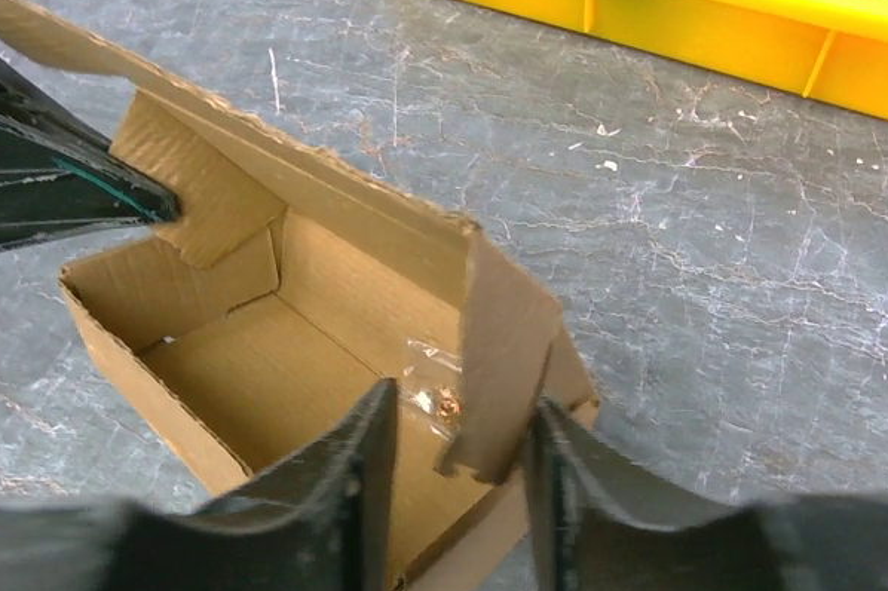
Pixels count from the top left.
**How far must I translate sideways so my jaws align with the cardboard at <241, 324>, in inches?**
4.1 in to the left

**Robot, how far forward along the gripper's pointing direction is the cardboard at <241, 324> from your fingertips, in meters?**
0.097 m

